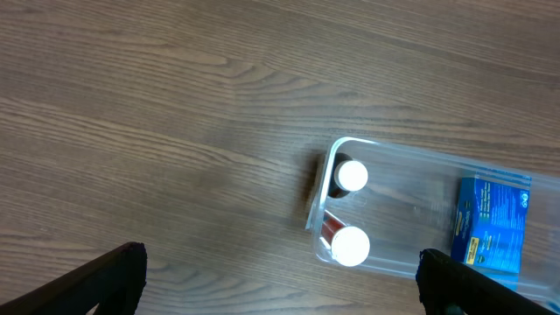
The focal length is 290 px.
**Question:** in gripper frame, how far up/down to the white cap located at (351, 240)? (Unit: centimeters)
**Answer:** Move 9.9 cm down.

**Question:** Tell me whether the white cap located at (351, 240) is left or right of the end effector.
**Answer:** The white cap located at (351, 240)? right.

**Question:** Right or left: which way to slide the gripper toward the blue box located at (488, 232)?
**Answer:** Looks like right.

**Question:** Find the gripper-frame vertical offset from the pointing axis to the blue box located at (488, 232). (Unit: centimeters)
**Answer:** Go 17.2 cm down.

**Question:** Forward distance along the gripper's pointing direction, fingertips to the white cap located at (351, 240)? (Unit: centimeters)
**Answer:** Approx. 11.9 cm.

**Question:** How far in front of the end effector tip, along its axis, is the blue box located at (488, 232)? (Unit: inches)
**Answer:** 8.4 in along the approach axis.

